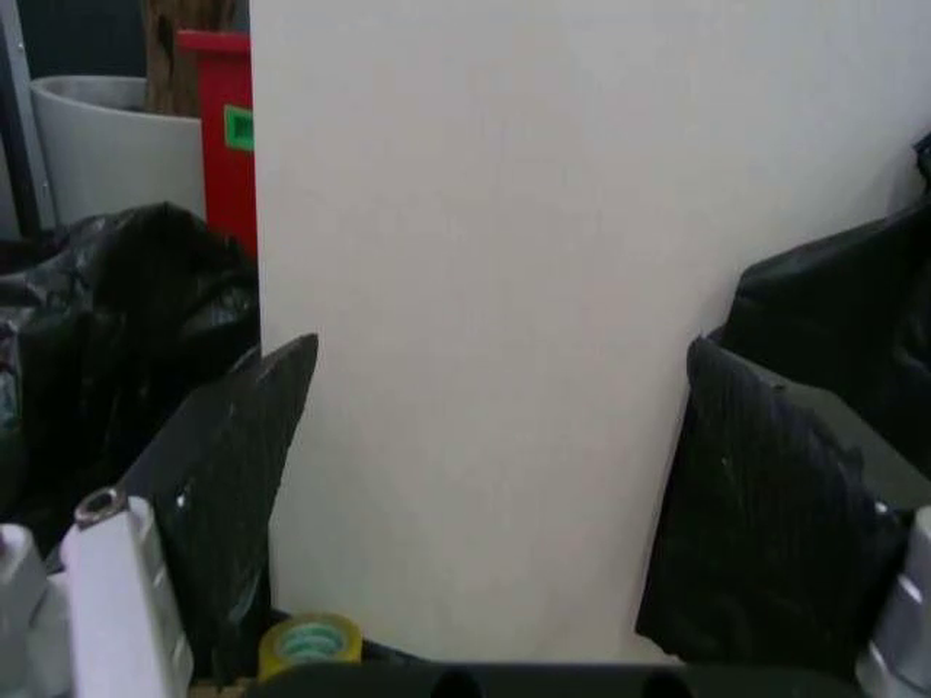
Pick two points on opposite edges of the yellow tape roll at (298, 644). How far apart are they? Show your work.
Real size: about 11.9 cm
Edge pixels: (260, 652), (359, 632)
Apparent size = sqrt((359 - 260)^2 + (652 - 632)^2) = 101 px
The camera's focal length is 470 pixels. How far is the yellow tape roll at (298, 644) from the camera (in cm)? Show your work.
Depth = focal length * real size / apparent size = 470 * 11.9 / 101 = 55.4 cm
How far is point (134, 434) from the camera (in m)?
0.477
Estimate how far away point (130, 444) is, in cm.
47.4
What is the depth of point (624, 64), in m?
0.396
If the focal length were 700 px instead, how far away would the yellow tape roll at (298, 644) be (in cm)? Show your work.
Depth = focal length * real size / apparent size = 700 * 11.9 / 101 = 82.5 cm
